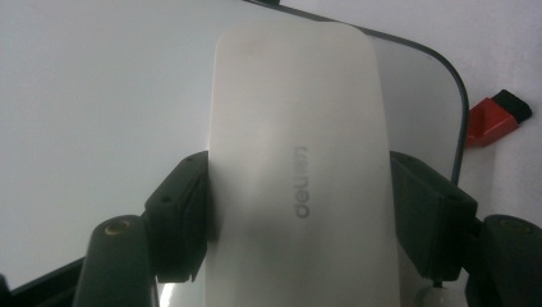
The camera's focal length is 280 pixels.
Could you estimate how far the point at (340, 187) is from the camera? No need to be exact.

8 cm

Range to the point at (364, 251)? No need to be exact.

8 cm

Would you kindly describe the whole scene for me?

A pale, rounded rectangular object with faint "deli" lettering sits between two dark gripper fingers. Beneath it is a light grey surface with a rounded corner and a thin dark line curving along its edge. To the right, on a whitish background, lies a small red object with a black end.

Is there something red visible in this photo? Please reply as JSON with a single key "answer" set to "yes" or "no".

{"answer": "yes"}

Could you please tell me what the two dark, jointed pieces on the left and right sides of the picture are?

Gripper fingers

